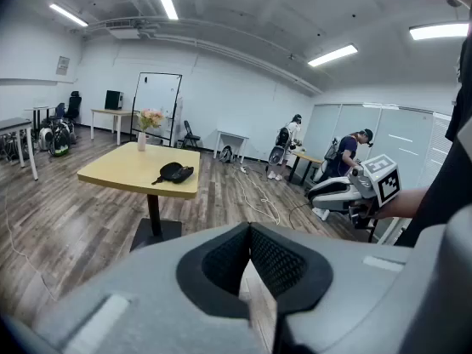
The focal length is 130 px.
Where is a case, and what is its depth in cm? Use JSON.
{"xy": [176, 174], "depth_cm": 57.1}
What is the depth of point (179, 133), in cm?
340.1
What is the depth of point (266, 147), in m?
4.150
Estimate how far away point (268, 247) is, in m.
0.080
